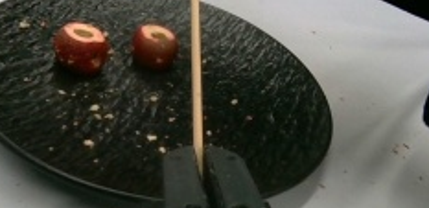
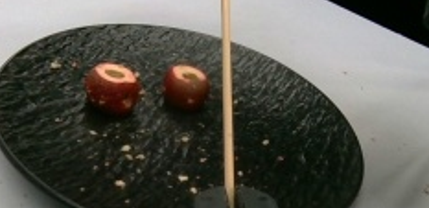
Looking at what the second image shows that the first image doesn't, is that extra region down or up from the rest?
up
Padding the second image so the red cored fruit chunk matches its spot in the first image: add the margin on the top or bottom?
bottom
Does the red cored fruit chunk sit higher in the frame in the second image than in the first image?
no
